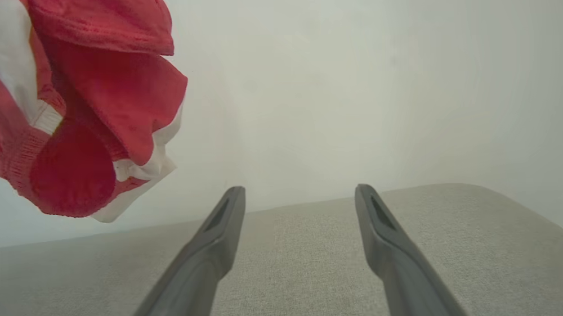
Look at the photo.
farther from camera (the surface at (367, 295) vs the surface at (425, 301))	the surface at (367, 295)
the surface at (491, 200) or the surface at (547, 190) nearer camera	the surface at (491, 200)
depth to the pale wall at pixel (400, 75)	53.2 centimetres
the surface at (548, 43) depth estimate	49.8 centimetres
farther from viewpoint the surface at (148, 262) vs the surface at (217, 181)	the surface at (217, 181)
